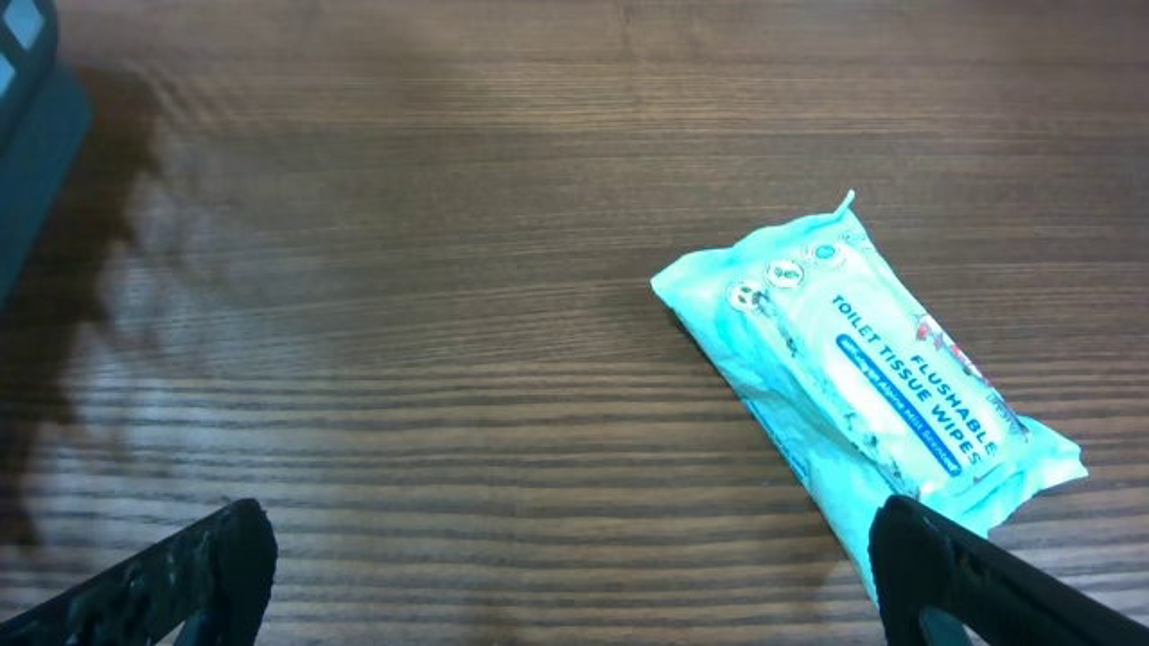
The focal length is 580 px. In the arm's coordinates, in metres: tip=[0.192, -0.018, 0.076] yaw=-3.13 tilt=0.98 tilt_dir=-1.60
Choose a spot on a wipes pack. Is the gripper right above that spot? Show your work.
Wipes pack: at (869, 388)
Going straight down, the gripper lands at: (552, 588)
Offset right in the image ≈ 0.094 m
Offset up in the image ≈ 0.054 m
Image right, in the arm's axes = (cos(yaw), sin(yaw)) = (cos(-3.13), sin(-3.13)) = (-1.000, -0.012)
Image up, in the arm's axes = (-sin(yaw), cos(yaw)) = (0.012, -1.000)
Move = offset right · image right + offset up · image up = 0.094 · (-1.000, -0.012) + 0.054 · (0.012, -1.000) = (-0.093, -0.055) m
Goal = tip + move = (0.192, -0.018) + (-0.093, -0.055) = (0.099, -0.073) m
Length of the move = √((-0.093)² + (-0.055)²) = 0.108 m
Lined up (within 0.02 m)? 0.108 ≥ 0.02, so no
